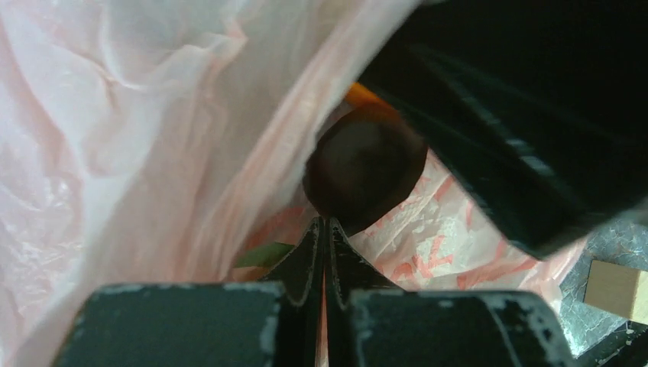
Along the camera's viewing axis, the bag at pixel (153, 153) is 159 mm out.
The distance between the lens and the surface at (467, 228) is 142 mm.
The distance from the camera to the surface at (588, 34) is 48 mm.
Between the bag at pixel (153, 153) and the surface at (588, 34), the distance is 165 mm.
The distance of the surface at (467, 228) from the surface at (43, 342) is about 204 mm.
distance from the surface at (102, 226) to the surface at (373, 203) is roughly 128 mm
Checking the surface at (404, 118) against the surface at (373, 203), the farther from the camera turns out to be the surface at (373, 203).
Seen from the camera, the surface at (43, 342) lies at a depth of 156 mm.
